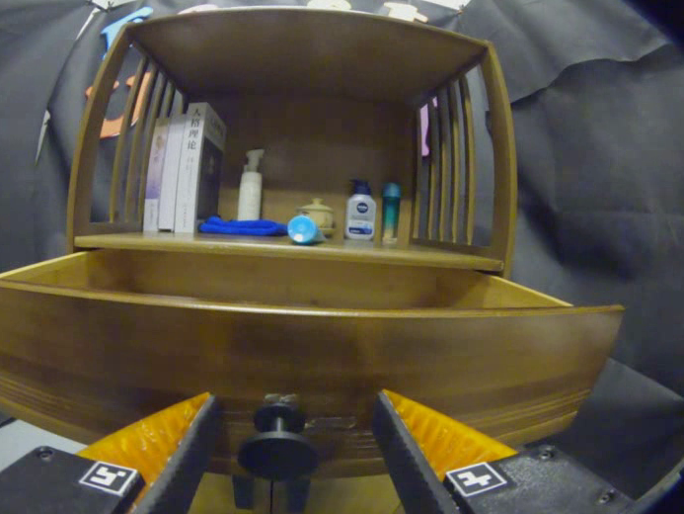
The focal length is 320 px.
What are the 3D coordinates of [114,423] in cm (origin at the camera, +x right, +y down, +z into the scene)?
(-13.2, 11.3, 12.5)

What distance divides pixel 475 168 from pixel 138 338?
0.481 metres

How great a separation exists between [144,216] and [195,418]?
1.606 ft

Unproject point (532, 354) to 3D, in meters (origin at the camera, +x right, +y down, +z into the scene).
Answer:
(0.123, 0.067, 0.164)

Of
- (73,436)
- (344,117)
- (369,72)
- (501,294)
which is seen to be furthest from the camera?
(344,117)

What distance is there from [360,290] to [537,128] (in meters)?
0.873

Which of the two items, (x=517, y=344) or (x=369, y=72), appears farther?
(x=369, y=72)

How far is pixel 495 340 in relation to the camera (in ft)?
0.514

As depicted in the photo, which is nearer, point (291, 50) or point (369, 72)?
point (291, 50)

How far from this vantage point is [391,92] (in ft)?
1.925

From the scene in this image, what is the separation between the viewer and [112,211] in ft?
1.221

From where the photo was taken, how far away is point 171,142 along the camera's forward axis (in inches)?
18.07

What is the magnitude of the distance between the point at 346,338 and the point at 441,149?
1.676 ft

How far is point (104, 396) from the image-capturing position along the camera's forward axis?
0.123 metres

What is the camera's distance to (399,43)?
0.387 meters

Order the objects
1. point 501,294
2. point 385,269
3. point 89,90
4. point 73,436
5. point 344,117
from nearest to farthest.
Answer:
point 73,436 → point 501,294 → point 385,269 → point 344,117 → point 89,90

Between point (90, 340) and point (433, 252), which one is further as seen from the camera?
point (433, 252)

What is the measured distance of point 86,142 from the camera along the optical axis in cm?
27.1

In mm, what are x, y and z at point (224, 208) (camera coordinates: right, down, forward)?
(-247, -122, 638)

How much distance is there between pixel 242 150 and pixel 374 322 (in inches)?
24.13

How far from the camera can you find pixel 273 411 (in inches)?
5.16

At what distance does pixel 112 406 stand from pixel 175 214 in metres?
0.425

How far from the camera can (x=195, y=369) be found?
13.1 centimetres
